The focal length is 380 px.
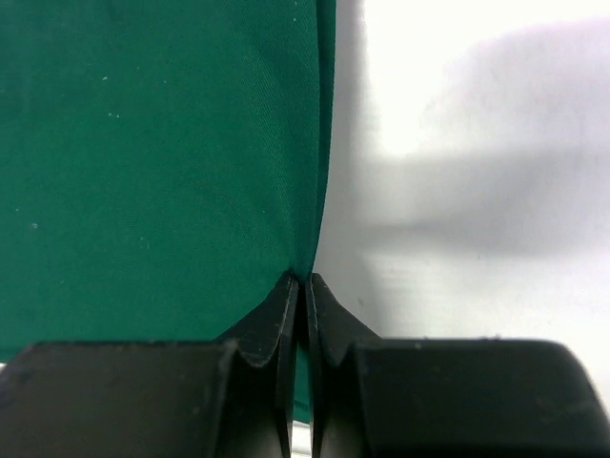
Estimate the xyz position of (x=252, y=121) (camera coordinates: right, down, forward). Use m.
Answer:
(-0.020, -0.043, 0.151)

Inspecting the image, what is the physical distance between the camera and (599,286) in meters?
0.16

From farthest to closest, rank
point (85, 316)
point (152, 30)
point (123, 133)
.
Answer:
point (85, 316)
point (123, 133)
point (152, 30)

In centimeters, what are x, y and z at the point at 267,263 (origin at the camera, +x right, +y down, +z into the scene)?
(-1.6, 1.6, 17.0)

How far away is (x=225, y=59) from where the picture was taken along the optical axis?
146 mm

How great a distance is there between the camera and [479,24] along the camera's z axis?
0.13m

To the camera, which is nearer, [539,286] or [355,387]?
[355,387]

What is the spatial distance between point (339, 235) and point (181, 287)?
8.8cm

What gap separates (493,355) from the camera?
0.03 metres

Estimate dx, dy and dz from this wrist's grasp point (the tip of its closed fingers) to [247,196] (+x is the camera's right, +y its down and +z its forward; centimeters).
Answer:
(-2.1, -3.2, 1.4)

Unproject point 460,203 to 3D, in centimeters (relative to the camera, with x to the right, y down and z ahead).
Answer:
(6.9, -1.0, 16.2)

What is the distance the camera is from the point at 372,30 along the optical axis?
0.14 m

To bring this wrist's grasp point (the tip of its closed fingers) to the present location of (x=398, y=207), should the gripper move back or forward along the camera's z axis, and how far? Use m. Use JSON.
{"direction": "forward", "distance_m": 0.021}

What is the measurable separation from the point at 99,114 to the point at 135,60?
0.113ft

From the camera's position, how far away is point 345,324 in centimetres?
9.0

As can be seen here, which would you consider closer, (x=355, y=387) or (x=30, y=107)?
(x=355, y=387)

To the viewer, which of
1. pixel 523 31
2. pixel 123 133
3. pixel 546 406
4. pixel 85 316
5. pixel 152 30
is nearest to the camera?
pixel 546 406

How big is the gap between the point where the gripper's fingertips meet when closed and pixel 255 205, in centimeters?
3.6

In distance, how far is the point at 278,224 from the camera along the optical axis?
0.16 m

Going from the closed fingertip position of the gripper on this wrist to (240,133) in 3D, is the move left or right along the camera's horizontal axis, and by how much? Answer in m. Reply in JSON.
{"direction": "left", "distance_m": 0.023}

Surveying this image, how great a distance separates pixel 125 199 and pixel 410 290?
0.15m

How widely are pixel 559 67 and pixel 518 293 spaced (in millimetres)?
97

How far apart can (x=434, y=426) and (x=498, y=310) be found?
17.3cm

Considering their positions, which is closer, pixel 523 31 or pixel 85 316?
pixel 523 31

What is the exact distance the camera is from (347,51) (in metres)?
0.15

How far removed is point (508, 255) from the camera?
166 mm

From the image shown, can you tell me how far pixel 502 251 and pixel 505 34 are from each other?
0.09 m
